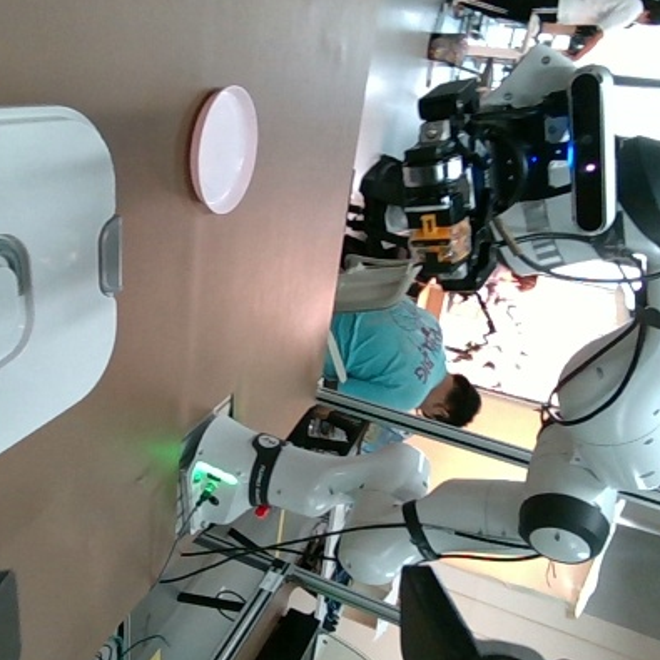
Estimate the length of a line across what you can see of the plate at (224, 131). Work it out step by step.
True size ≈ 17.6 cm
Opposite edges: (223, 89), (223, 213)
Apparent size = 213 - 89 = 124 px
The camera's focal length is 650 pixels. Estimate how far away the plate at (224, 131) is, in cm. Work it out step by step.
Distance from the camera = focal length × true size / apparent size = 650 × 17.6 / 124 = 92.3 cm
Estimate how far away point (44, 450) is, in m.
0.748
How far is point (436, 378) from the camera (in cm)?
210.2
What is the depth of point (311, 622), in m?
2.024
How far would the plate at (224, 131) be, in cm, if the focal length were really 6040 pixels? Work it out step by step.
Distance from the camera = focal length × true size / apparent size = 6040 × 17.6 / 124 = 857.3 cm
